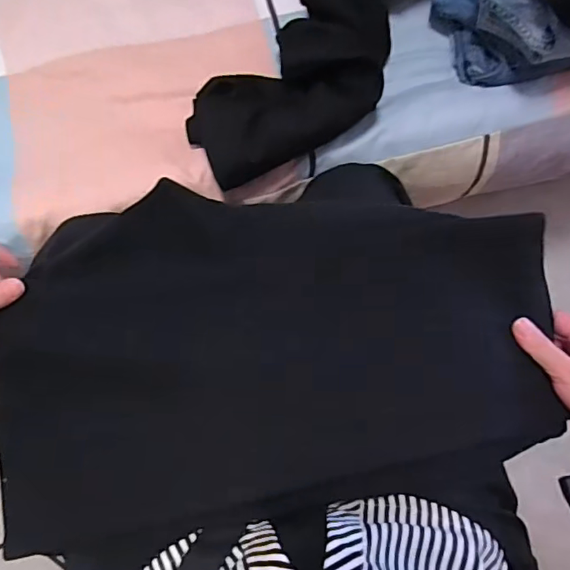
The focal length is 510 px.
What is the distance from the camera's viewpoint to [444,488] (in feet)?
1.269

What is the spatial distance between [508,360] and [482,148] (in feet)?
0.952

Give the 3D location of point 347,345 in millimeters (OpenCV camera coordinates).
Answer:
(56, 56, 456)

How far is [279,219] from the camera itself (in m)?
0.459

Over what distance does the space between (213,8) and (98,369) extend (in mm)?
491

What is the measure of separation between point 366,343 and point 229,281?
0.135 meters

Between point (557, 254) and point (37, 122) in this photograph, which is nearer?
point (37, 122)

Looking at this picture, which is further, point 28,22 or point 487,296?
point 28,22

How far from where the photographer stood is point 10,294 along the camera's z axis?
401 mm

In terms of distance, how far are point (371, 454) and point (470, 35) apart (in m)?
0.503

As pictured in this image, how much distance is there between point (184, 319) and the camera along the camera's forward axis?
446mm

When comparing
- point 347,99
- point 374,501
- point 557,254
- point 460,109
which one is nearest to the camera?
point 374,501

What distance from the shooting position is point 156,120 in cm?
58.7

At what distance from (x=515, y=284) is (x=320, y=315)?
16.7cm

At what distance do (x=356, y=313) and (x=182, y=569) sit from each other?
0.813 feet

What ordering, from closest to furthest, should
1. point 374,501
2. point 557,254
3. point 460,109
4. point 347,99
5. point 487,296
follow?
1. point 374,501
2. point 487,296
3. point 347,99
4. point 460,109
5. point 557,254

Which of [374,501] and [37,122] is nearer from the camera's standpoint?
[374,501]

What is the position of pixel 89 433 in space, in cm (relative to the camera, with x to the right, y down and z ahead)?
(-16.3, 12.4, 41.0)

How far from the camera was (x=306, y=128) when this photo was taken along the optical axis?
0.532 metres

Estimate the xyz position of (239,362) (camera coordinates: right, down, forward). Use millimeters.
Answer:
(-41, 70, 451)

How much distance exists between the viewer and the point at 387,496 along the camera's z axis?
0.387 m

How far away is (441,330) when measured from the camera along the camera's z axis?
1.462ft

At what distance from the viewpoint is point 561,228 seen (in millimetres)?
1000
